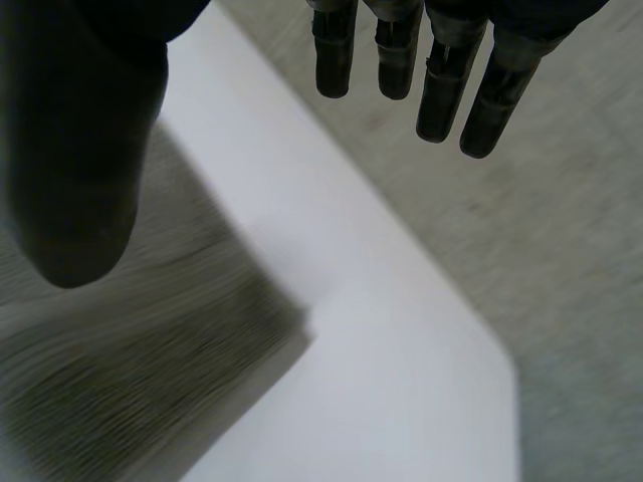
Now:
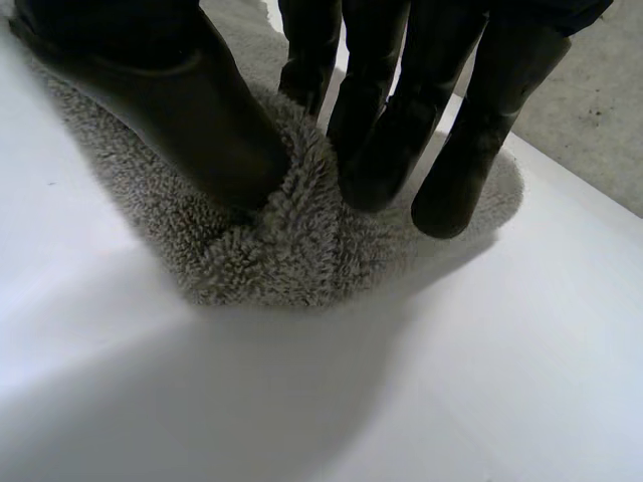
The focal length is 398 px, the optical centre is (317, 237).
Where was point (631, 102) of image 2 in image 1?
[398, 116]
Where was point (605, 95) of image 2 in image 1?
[383, 105]
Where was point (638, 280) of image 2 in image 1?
[343, 266]
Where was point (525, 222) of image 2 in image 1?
[264, 209]
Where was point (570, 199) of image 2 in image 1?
[330, 190]
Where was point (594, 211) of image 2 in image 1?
[347, 203]
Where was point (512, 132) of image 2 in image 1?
[314, 118]
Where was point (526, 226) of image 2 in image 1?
[262, 213]
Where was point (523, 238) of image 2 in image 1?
[250, 224]
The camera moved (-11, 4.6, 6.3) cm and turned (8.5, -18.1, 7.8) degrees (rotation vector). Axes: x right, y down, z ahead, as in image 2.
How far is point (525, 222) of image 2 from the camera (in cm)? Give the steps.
Match in image 1: (264, 209)
Lens distortion: small
Without the rotation = (264, 209) rotated by (-8.5, 18.1, -7.8) degrees = (391, 267)
Parallax in x = 391 - 525 = -134 px
Pixels from centre = 391 - 317 = 74 px
Depth = (focal length × move right - pixels from centre × move ahead) / parallax = (398 × (-11) - 74 × 6.3) / (-134) = (-4378 - 466.2) / (-134) = -4844.2 / (-134) = 36.2 cm
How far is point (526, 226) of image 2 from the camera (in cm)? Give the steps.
Match in image 1: (262, 213)
Lens distortion: small
Without the rotation = (262, 213) rotated by (-8.5, 18.1, -7.8) degrees = (390, 272)
Parallax in x = 390 - 526 = -136 px
Pixels from centre = 390 - 317 = 73 px
Depth = (focal length × move right - pixels from centre × move ahead) / parallax = (398 × (-11) - 73 × 6.3) / (-136) = (-4378 - 459.9) / (-136) = -4837.9 / (-136) = 35.6 cm
